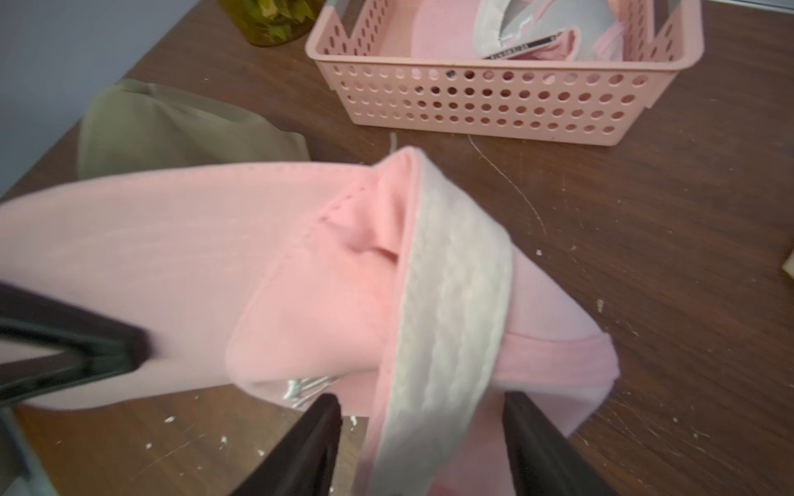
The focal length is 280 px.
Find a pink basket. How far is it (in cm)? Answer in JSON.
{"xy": [575, 102], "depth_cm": 21.9}
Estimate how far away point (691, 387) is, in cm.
19.2
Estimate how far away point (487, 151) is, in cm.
28.4
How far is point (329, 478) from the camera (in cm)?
8.6
